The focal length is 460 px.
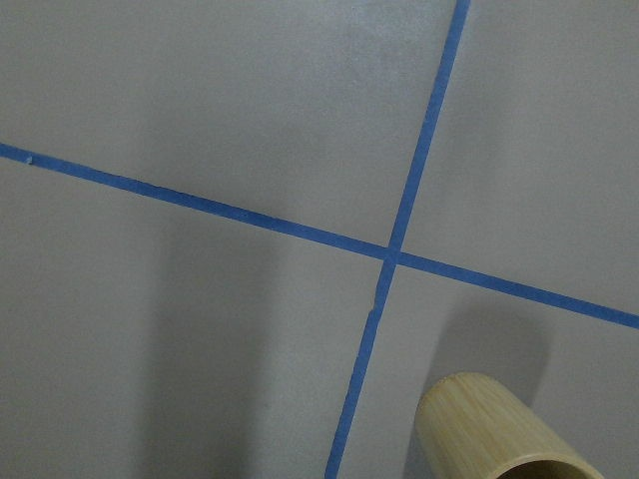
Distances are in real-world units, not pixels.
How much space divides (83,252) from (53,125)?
0.10 m

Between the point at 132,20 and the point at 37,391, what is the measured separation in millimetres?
291

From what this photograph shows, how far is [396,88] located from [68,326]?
308mm

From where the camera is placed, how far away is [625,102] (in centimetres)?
34.6

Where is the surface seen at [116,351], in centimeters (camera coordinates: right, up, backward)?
(-15.6, -8.7, -35.3)

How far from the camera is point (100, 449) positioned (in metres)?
0.36

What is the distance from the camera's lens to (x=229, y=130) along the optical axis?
1.138ft

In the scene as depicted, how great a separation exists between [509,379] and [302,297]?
0.563ft

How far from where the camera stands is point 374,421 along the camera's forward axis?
35.6 cm

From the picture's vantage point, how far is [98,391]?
354 millimetres

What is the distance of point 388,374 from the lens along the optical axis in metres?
0.35

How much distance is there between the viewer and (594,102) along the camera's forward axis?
13.62 inches

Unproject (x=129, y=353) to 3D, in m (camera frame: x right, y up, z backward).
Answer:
(-0.146, -0.089, -0.353)

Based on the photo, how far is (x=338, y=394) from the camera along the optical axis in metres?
0.35

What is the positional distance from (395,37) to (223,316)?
9.74 inches

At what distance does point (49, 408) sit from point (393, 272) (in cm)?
28.5

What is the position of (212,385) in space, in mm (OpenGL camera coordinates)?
(-83, -113, -354)

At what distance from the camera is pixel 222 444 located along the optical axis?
1.168ft
